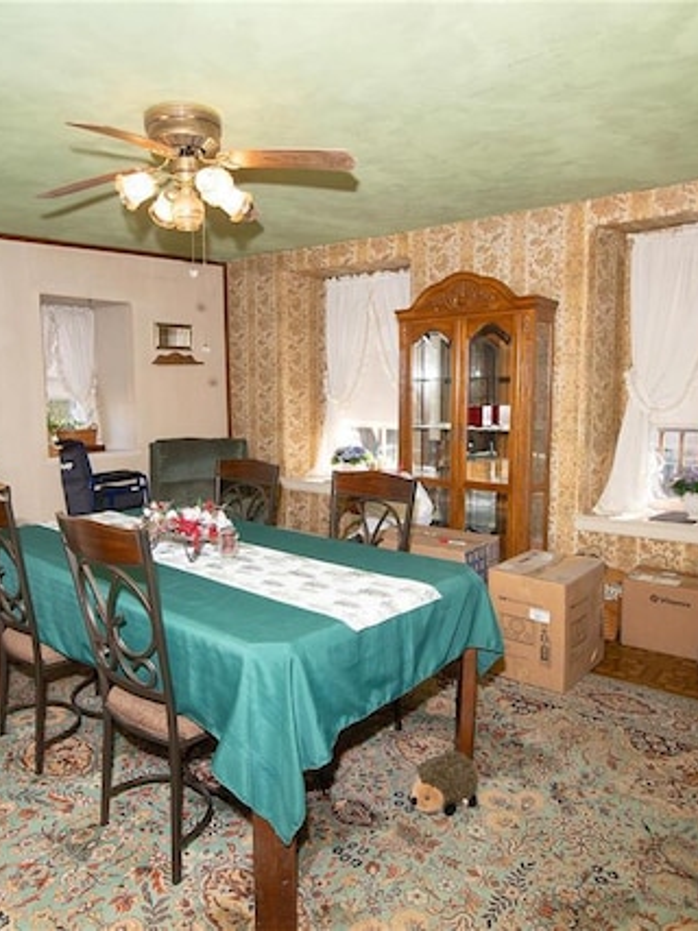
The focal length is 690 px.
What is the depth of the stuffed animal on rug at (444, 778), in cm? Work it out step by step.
Edges: (410, 789), (478, 789)
Actual size ~ 22.4 cm
Size in the image = 478 - 410 = 68 px
Distance from the camera = focal length * actual size / size in the image = 690 * 22.4 / 68 = 227.3 cm
